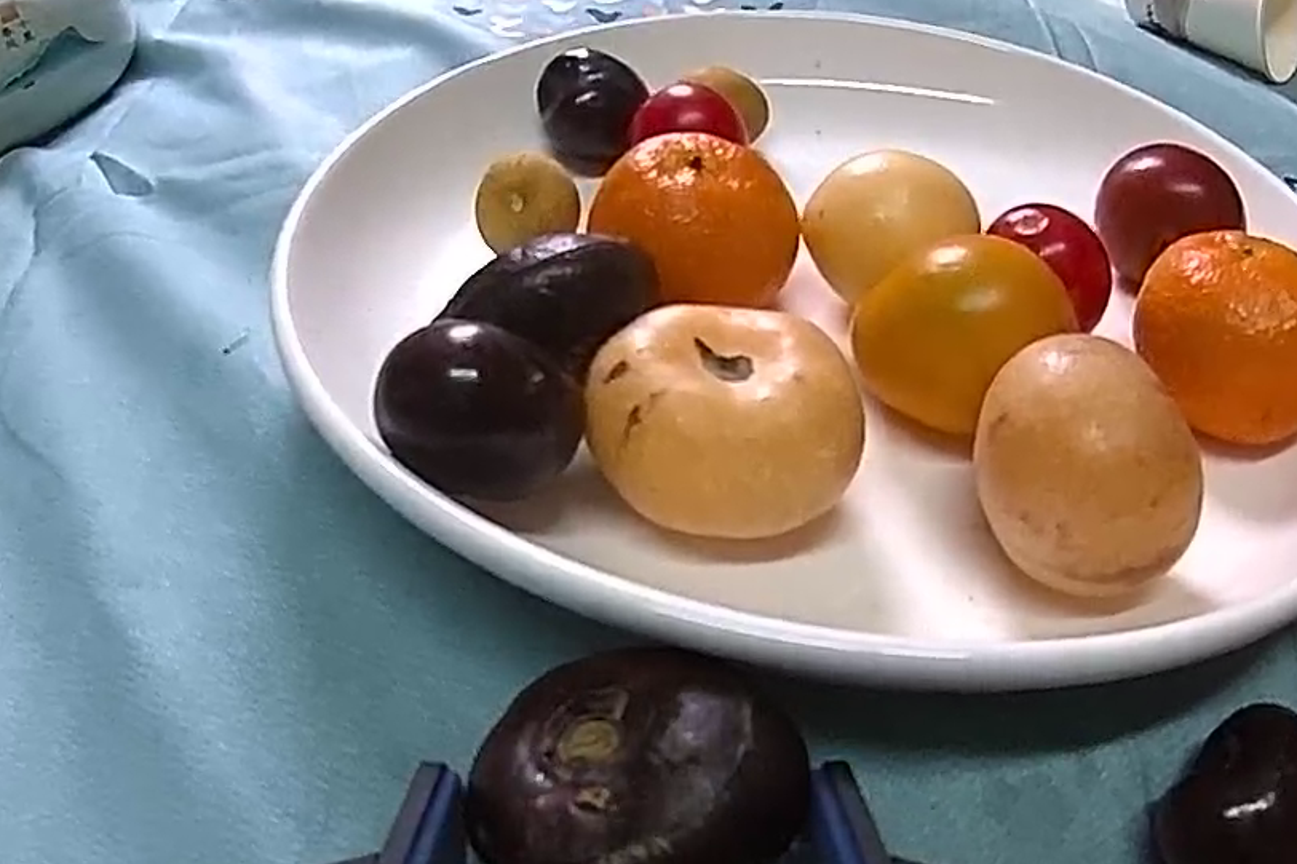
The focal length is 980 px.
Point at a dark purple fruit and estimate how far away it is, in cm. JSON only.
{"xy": [473, 409], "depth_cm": 14.2}
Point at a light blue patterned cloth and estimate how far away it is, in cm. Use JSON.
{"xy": [21, 647], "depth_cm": 16.0}
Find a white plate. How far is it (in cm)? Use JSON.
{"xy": [900, 590], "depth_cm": 15.8}
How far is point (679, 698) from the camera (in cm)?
12.0
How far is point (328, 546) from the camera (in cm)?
17.6
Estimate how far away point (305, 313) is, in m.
0.174
